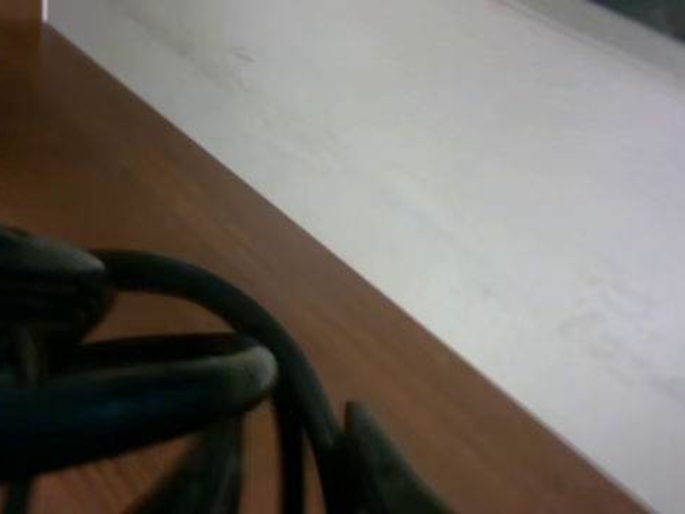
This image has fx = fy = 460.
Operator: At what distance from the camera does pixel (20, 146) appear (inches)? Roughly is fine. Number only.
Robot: 23
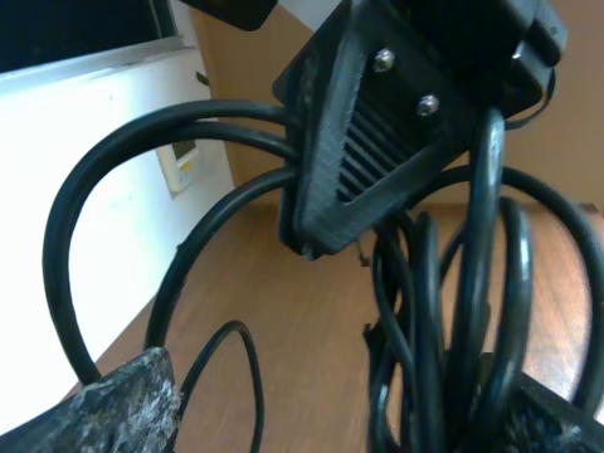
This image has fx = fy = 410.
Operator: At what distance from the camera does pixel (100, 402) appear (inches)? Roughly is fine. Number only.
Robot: 3
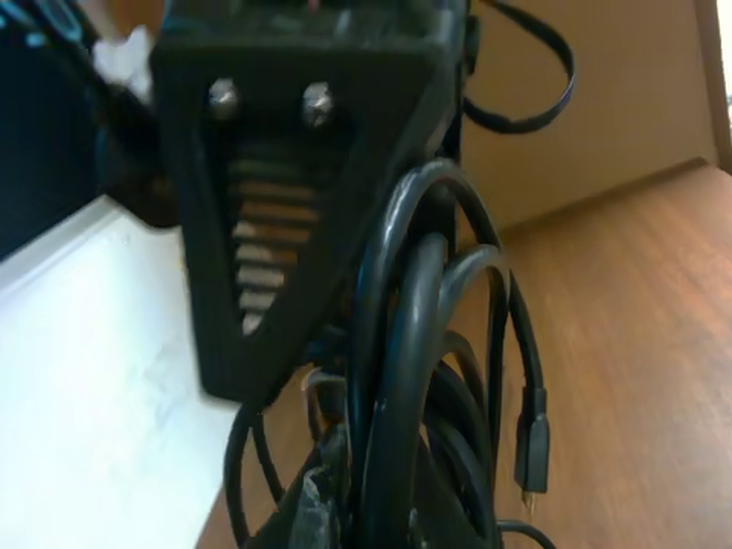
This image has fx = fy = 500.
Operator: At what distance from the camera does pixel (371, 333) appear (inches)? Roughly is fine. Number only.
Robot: 3
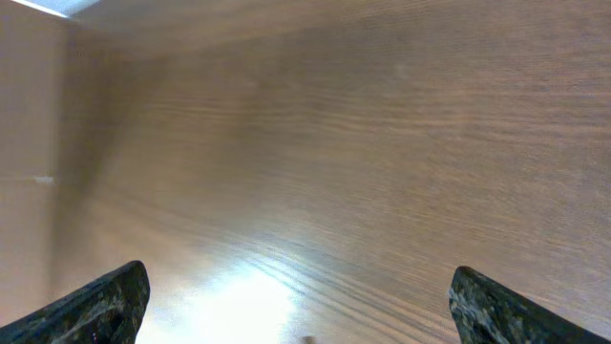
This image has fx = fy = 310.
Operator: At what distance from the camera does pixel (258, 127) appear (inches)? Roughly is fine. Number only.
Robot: 14
